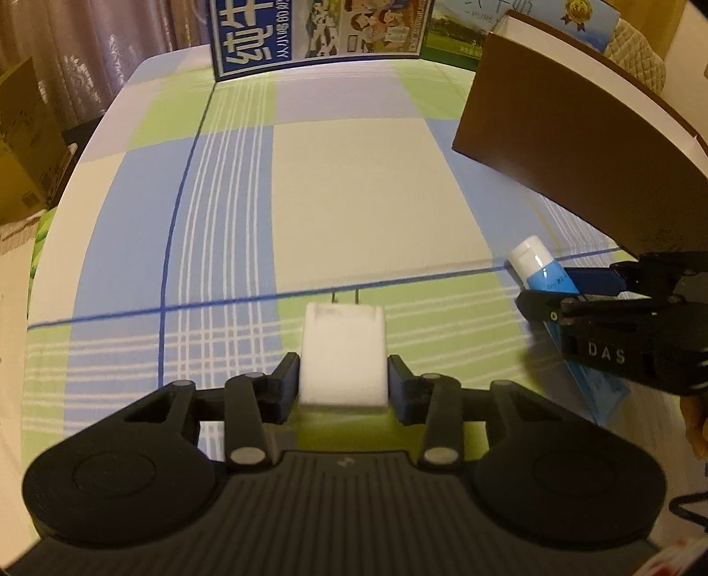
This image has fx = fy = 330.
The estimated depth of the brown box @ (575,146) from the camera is 19.8 centimeters.
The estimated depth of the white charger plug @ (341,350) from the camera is 14.1 centimeters.
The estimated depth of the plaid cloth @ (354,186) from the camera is 23.4 centimeters.
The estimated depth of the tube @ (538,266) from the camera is 18.5 centimeters.
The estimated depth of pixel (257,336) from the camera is 17.3 centimeters.
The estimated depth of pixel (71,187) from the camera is 22.0 centimeters.
